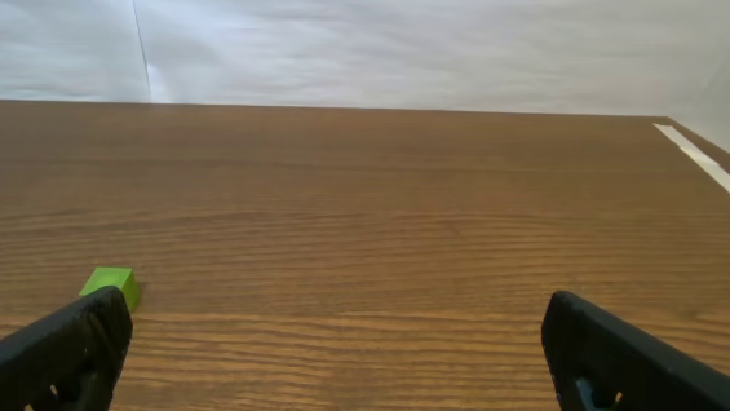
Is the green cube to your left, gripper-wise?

yep

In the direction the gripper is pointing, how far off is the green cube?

157mm

